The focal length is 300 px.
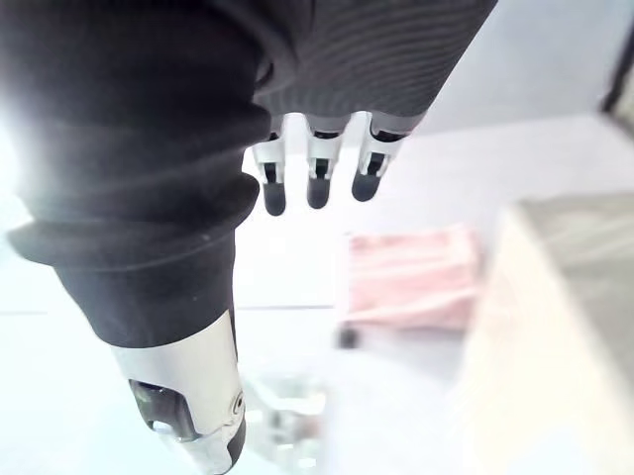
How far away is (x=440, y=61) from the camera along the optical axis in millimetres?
78

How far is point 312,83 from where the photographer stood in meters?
0.08

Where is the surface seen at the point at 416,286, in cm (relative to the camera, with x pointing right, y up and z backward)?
(24.2, -8.6, -67.8)

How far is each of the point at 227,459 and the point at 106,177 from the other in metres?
0.10

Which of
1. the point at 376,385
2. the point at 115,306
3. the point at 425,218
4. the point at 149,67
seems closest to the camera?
the point at 149,67

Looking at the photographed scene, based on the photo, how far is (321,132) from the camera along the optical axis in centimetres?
12.9

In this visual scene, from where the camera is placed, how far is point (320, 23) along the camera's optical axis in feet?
0.20

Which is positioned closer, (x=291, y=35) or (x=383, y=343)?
(x=291, y=35)

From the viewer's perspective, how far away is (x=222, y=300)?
75 mm

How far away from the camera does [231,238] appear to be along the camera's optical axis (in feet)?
0.23

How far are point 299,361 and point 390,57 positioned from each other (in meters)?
0.71

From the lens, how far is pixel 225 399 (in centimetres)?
8.9

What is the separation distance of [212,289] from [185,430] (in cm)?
4.5

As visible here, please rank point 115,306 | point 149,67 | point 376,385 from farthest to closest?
point 376,385 → point 115,306 → point 149,67

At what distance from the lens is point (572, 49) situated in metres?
1.02

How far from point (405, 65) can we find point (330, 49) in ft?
0.07

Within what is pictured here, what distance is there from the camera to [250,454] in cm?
59.9

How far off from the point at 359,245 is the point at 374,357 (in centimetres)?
36.2

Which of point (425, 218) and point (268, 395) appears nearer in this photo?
point (268, 395)

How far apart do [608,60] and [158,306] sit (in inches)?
62.81

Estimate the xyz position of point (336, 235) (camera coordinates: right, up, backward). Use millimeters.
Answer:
(89, 46, -1007)

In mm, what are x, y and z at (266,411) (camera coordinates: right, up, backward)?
(-93, -354, -649)
